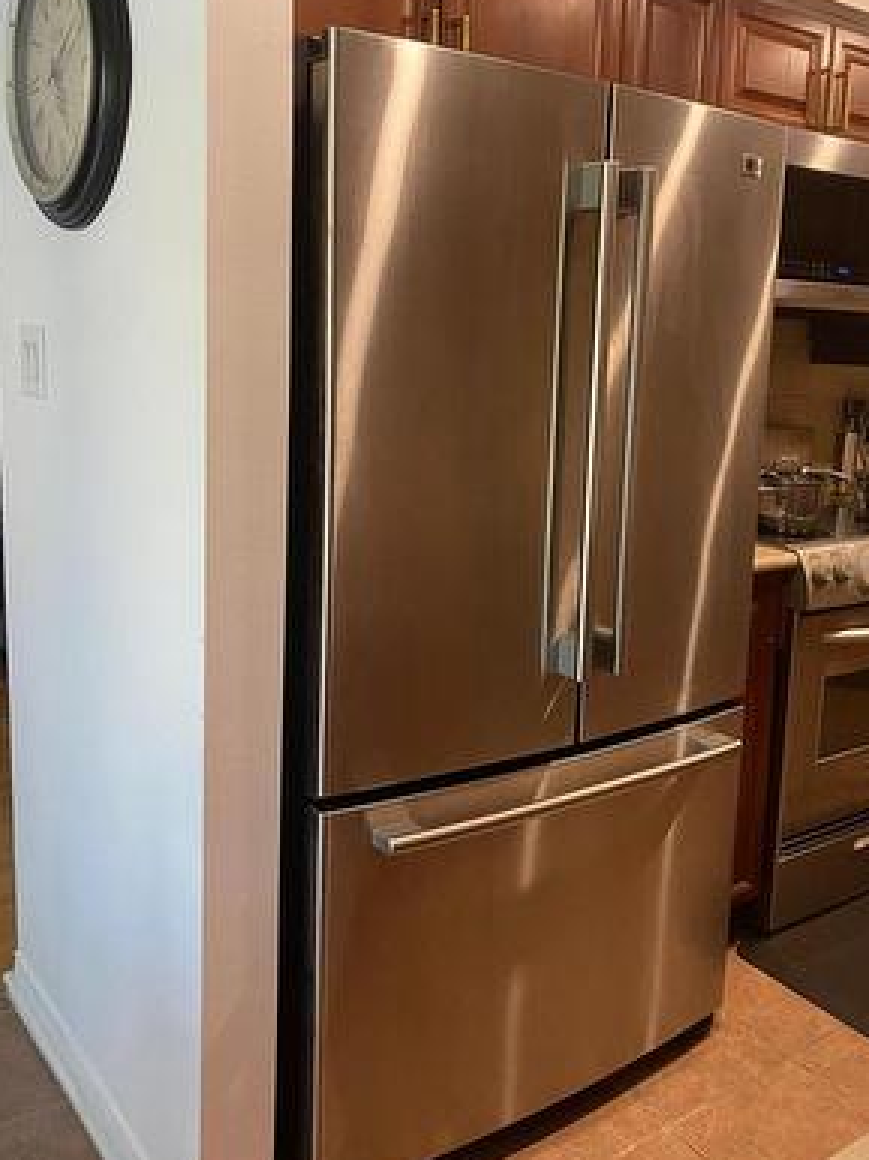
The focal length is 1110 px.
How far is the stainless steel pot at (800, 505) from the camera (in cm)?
265.2
